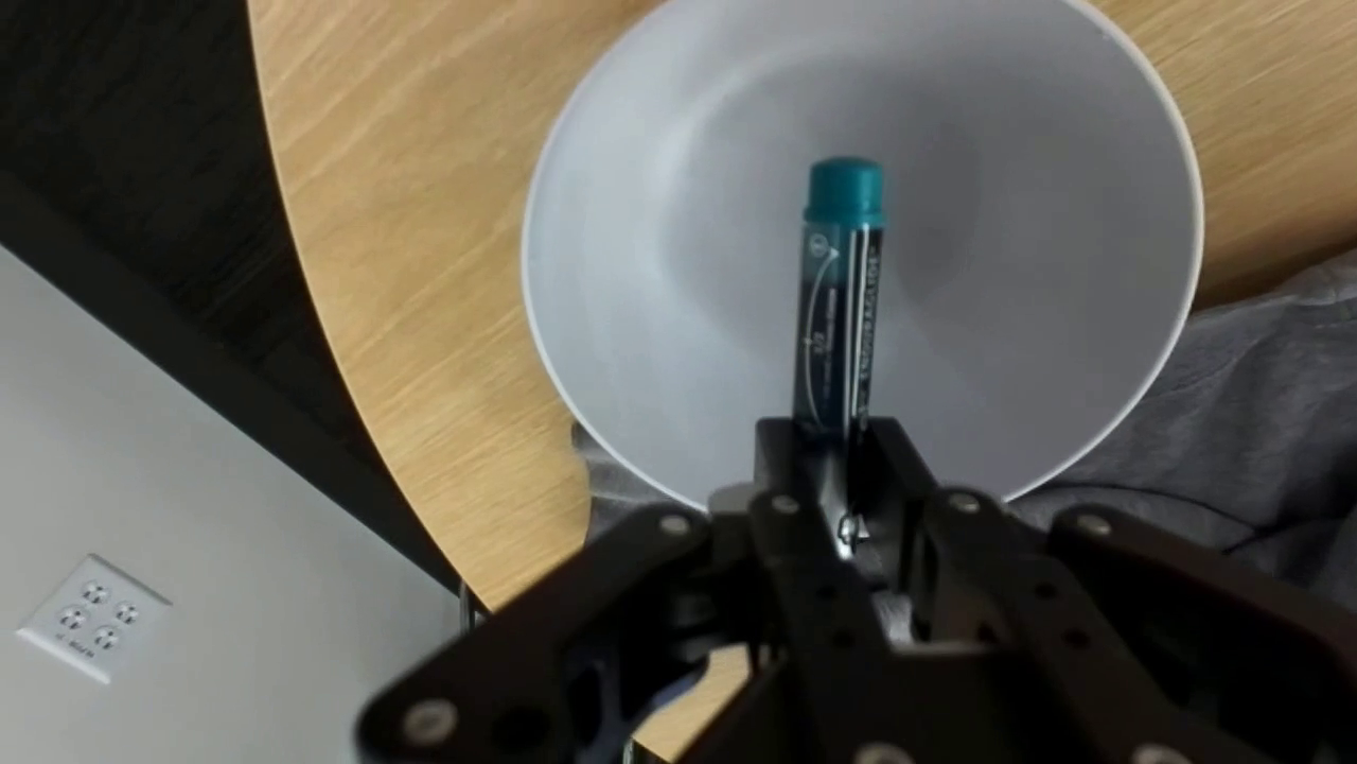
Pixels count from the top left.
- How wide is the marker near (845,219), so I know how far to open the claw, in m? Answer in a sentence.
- For the marker near (845,219), the width is 0.015 m.
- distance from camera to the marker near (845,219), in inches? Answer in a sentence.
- The z-distance from the camera to the marker near (845,219) is 5.8 in.
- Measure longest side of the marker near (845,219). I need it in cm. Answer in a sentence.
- Measured along its longest side, the marker near (845,219) is about 6.6 cm.
